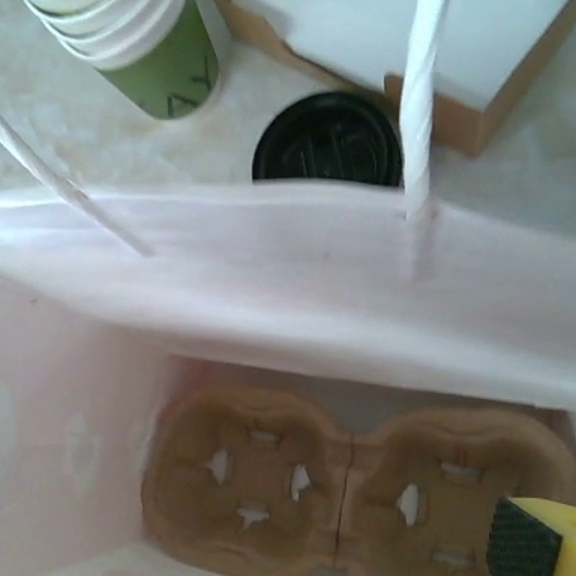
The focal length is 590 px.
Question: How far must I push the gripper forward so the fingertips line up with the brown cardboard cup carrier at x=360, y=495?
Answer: 16.0 centimeters

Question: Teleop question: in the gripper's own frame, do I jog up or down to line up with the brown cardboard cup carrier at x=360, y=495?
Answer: down

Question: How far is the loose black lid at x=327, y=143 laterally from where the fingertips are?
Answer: 6.5 centimeters right

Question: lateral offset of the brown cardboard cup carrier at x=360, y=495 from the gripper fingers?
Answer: 6.9 centimeters right

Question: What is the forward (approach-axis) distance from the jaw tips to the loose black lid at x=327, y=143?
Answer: 31.0 centimeters

